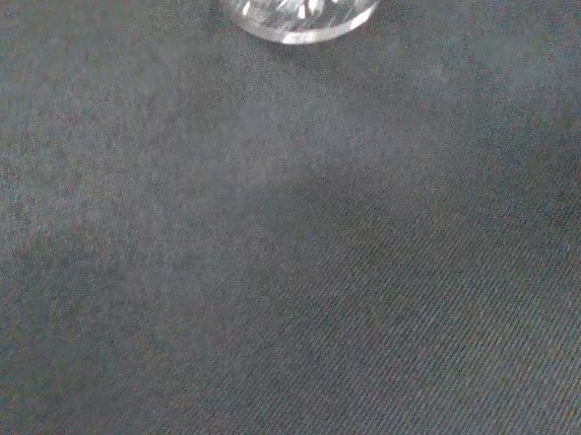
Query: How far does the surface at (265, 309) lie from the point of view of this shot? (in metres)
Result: 0.126 m
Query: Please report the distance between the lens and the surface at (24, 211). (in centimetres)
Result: 14.0 cm
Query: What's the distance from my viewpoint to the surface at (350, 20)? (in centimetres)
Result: 16.4 cm
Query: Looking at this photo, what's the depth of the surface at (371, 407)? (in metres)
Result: 0.115 m
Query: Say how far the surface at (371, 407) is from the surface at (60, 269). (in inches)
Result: 2.8 in
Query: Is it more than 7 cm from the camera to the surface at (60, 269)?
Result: yes
